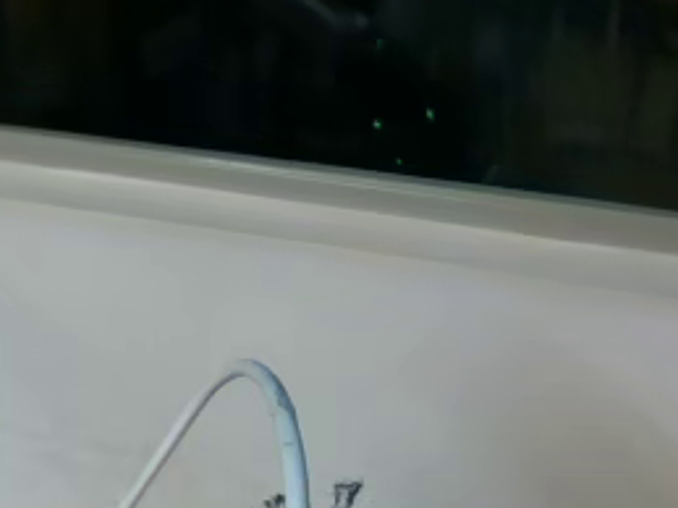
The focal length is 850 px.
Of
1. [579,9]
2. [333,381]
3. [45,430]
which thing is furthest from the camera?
[45,430]

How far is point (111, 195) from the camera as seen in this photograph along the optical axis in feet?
1.72

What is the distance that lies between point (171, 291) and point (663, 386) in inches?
12.17

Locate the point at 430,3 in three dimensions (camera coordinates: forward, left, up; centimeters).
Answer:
(49.2, -5.1, 14.1)

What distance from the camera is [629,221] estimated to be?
49.8cm

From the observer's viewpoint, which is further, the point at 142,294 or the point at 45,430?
the point at 45,430

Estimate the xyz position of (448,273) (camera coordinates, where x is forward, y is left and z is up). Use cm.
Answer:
(50.3, -6.3, -1.2)

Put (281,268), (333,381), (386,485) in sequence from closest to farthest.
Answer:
(281,268), (333,381), (386,485)

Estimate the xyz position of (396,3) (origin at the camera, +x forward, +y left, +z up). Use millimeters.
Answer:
(495, -32, 142)

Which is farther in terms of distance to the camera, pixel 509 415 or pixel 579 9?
pixel 509 415

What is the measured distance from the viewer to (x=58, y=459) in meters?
0.66

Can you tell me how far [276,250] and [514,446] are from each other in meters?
0.20

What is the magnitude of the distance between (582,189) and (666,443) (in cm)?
16.7

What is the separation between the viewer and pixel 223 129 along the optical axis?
0.55m

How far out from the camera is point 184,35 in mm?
529

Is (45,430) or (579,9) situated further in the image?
(45,430)

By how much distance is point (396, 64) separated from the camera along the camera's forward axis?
513 millimetres

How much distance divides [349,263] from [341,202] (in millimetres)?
37

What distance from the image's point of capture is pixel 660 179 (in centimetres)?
51.5

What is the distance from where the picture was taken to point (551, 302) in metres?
0.50

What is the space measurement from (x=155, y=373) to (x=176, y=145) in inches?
6.28

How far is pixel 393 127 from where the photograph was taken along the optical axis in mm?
533

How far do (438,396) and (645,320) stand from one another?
0.14 m
